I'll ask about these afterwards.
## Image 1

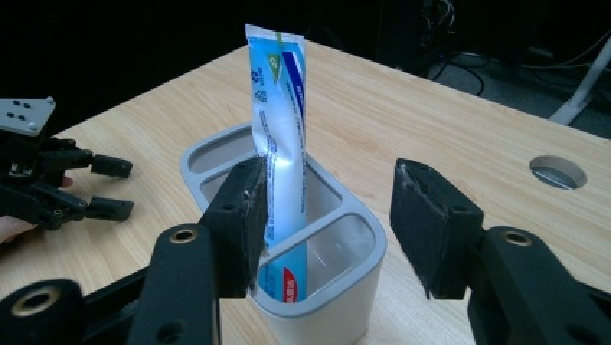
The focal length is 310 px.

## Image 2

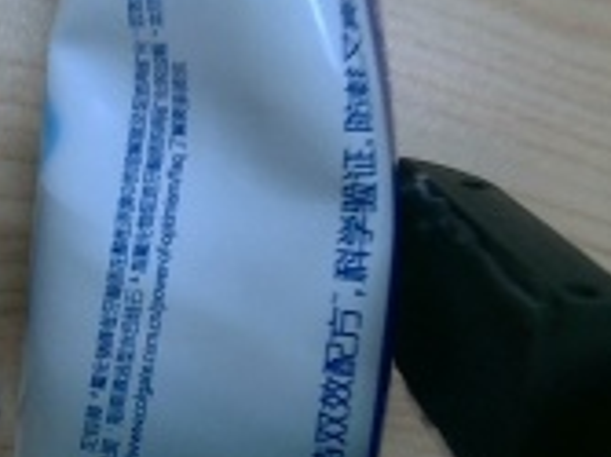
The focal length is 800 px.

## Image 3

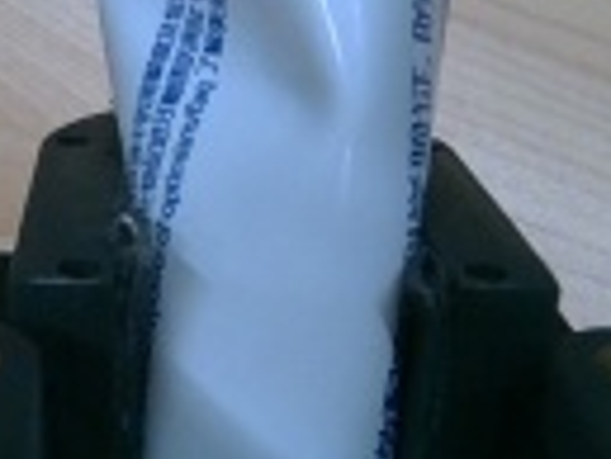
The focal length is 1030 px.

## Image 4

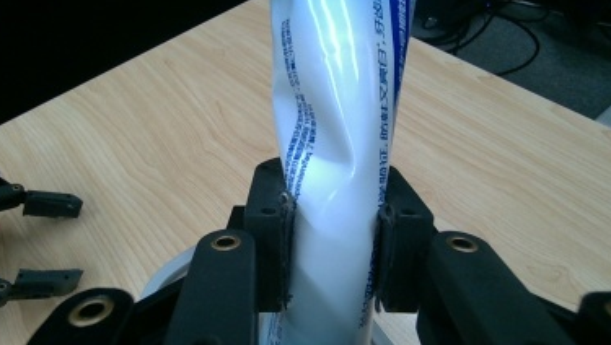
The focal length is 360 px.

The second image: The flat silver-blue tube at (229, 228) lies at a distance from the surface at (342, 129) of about 0.016 m.
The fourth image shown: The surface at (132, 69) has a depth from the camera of 0.420 m.
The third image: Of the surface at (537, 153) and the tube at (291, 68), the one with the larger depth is the surface at (537, 153).
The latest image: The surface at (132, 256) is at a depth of 0.276 m.
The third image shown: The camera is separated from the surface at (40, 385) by 0.070 m.
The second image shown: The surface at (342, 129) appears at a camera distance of 0.088 m.
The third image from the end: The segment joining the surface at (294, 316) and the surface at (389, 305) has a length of 0.011 m.
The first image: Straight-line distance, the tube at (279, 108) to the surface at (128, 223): 0.249 m.
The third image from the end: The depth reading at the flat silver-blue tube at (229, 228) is 0.088 m.
